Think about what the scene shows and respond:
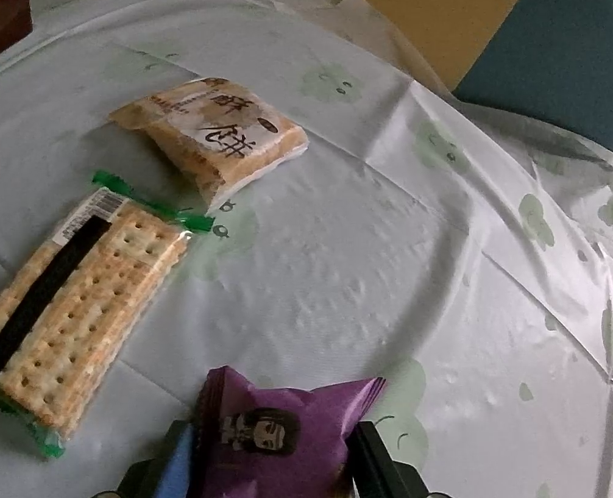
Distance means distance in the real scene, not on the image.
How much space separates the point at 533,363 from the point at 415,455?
0.362ft

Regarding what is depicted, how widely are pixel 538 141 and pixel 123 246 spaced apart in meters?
0.803

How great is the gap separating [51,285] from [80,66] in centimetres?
18.0

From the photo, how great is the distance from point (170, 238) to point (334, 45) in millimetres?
270

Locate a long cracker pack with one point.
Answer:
(73, 320)

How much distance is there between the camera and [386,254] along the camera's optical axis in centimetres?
19.0

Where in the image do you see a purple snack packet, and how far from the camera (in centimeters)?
(280, 442), 9.8 centimeters

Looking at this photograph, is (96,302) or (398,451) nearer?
(96,302)

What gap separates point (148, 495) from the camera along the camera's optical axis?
2.61 inches

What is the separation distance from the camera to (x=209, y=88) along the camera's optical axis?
7.59 inches

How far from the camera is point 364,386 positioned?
118 mm

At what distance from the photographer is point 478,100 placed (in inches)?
28.62

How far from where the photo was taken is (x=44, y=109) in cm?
17.1

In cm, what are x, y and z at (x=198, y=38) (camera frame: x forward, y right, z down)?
(25.3, -7.7, -17.0)

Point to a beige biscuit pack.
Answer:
[213, 137]

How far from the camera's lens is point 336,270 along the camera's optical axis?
173 mm

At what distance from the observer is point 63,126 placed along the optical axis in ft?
0.551

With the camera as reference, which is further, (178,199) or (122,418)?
(178,199)

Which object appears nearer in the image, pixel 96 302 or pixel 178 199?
pixel 96 302

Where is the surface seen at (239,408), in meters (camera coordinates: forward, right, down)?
(0.107, -0.020, 0.049)
